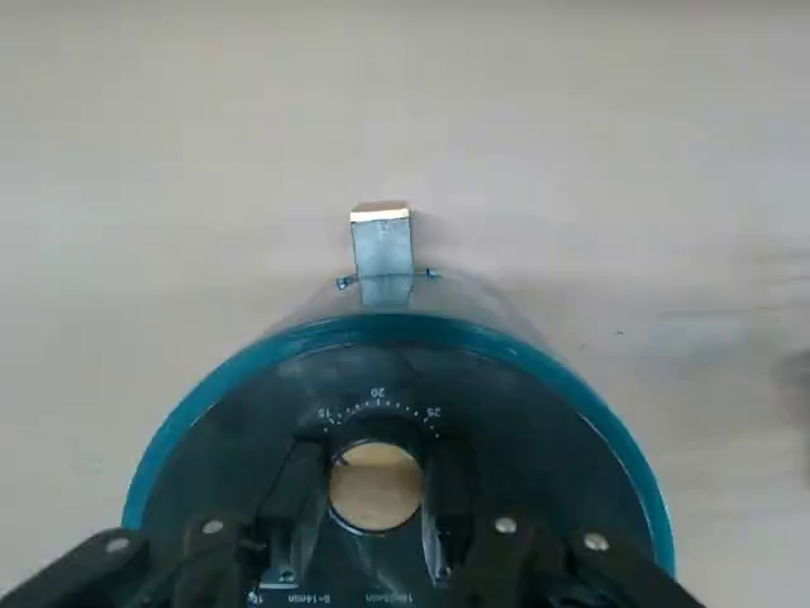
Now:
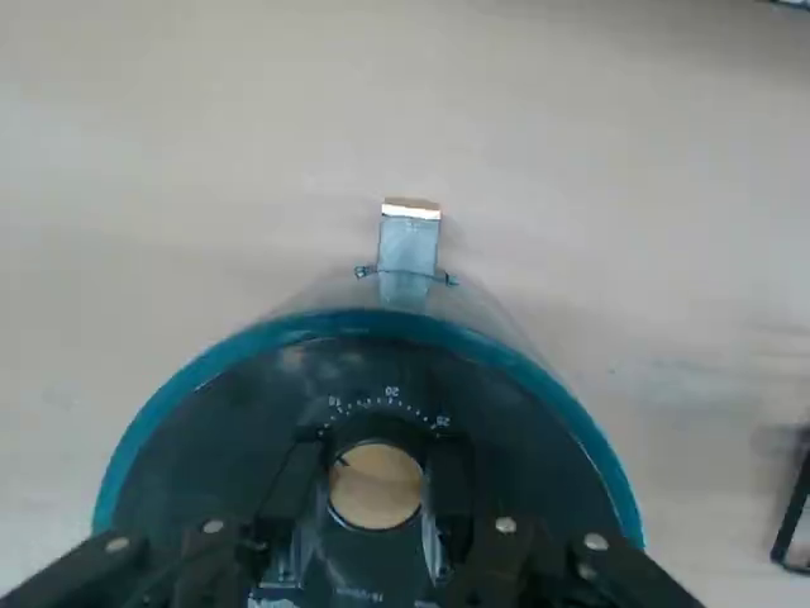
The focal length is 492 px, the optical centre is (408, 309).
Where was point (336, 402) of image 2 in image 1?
[325, 413]
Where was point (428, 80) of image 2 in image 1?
[376, 83]
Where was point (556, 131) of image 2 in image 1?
[512, 107]
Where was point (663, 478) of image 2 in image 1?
[689, 429]
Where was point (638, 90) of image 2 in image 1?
[585, 52]
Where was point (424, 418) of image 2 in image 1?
[415, 413]
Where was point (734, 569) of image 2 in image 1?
[779, 507]
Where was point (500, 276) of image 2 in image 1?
[486, 261]
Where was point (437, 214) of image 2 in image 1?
[404, 212]
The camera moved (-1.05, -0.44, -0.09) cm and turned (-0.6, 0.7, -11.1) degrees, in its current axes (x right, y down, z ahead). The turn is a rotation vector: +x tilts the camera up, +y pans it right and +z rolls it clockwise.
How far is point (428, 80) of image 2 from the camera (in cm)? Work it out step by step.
In image 1: (376, 83)
Lens distortion: small
Corrected for the turn = (376, 83) rotated by (0.6, -0.7, 11.1) degrees = (415, 74)
Disparity in x = 415 - 428 = -13 px
Pixels from centre = 415 - 408 = 7 px
Depth = (focal length * move right - pixels from centre * move ahead) / disparity = (492 * (-1.05) - 7 * (-0.09)) / (-13) = (-516.6 - (-0.63)) / (-13) = -515.97 / (-13) = 39.7 cm
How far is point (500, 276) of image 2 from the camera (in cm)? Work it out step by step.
In image 1: (486, 261)
Lens distortion: small
Corrected for the turn = (486, 261) rotated by (0.6, -0.7, 11.1) degrees = (488, 271)
Disparity in x = 488 - 500 = -12 px
Pixels from centre = 488 - 408 = 80 px
Depth = (focal length * move right - pixels from centre * move ahead) / disparity = (492 * (-1.05) - 80 * (-0.09)) / (-12) = (-516.6 - (-7.2)) / (-12) = -509.4 / (-12) = 42.4 cm
